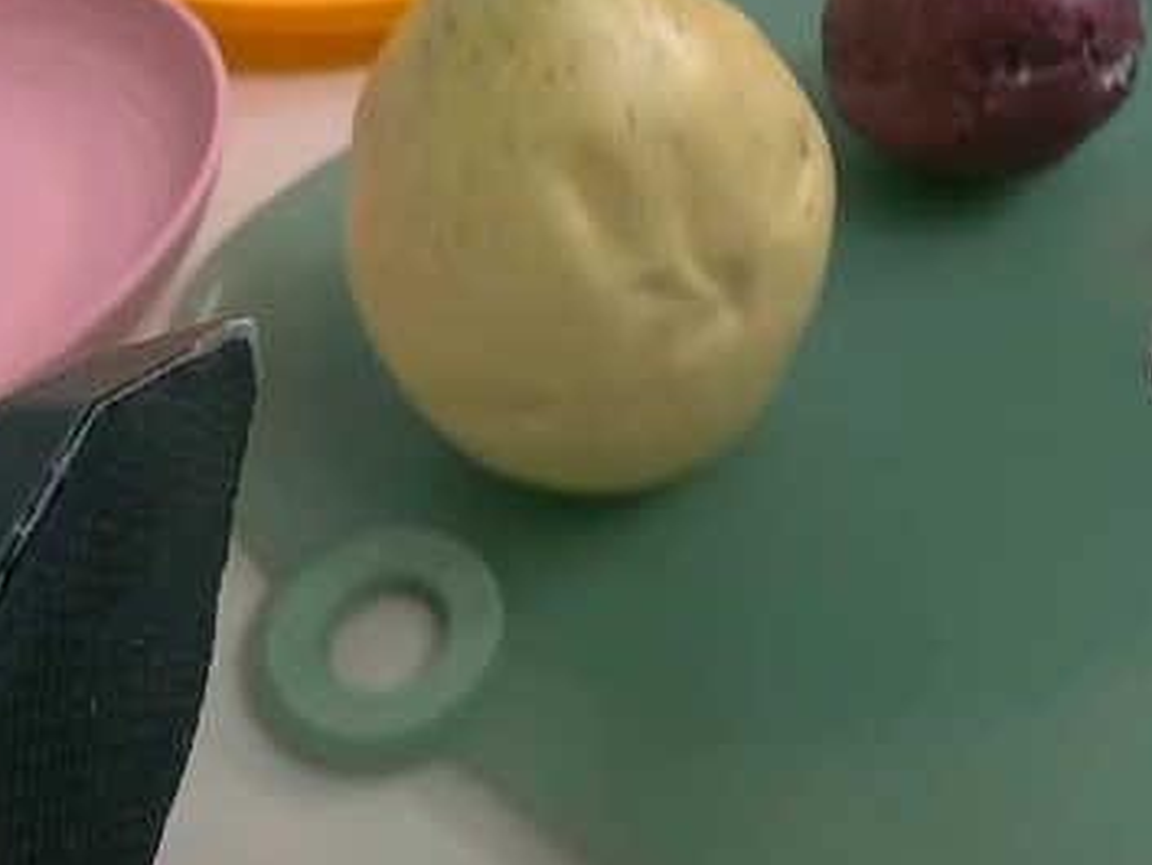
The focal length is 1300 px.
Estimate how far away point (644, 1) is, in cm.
16.5
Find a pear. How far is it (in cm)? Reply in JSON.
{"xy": [592, 190], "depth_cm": 15.7}
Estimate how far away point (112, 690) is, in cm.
7.2
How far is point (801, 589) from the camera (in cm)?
18.7
